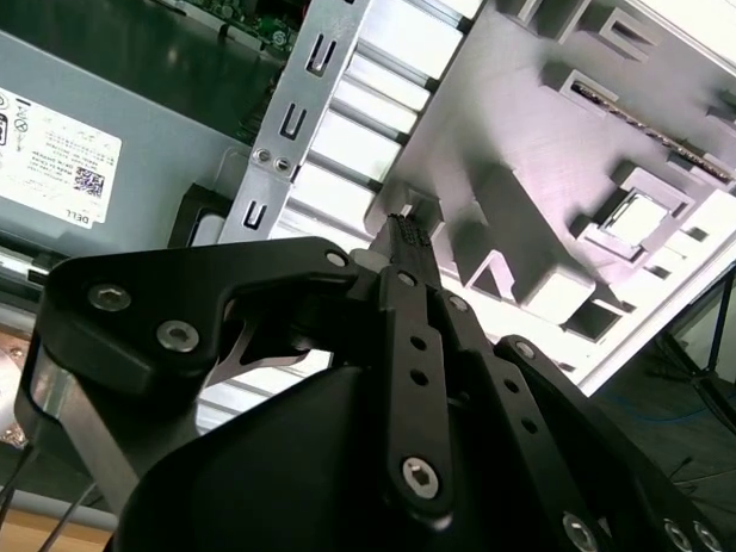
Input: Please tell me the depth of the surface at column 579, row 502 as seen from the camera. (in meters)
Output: 0.071
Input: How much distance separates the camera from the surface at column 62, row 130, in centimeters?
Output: 16.7
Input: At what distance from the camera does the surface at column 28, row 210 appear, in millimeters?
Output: 183
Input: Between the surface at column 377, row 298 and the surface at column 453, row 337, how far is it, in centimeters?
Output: 2.0
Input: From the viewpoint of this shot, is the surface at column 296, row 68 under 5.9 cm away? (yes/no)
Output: no
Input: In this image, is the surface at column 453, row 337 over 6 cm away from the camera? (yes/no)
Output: yes
